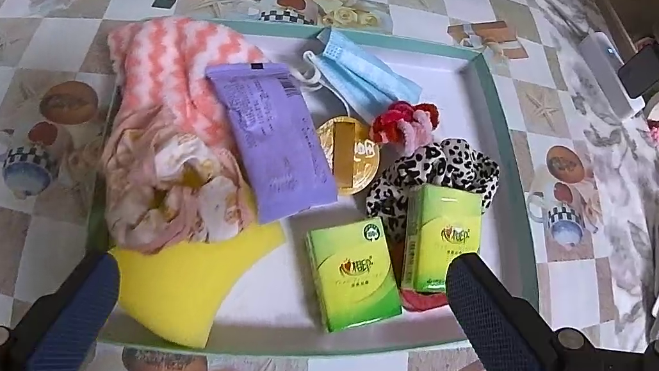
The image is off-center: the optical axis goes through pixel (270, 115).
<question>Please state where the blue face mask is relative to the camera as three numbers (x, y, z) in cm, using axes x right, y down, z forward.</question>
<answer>(6.2, -4.8, 28.3)</answer>
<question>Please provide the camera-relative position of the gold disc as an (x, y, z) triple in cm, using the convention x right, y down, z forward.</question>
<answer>(4.4, 1.1, 25.5)</answer>
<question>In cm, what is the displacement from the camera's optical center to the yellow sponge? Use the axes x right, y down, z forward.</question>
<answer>(-4.6, 7.9, 19.0)</answer>
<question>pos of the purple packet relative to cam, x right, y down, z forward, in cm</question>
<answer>(-0.3, 0.6, 22.9)</answer>
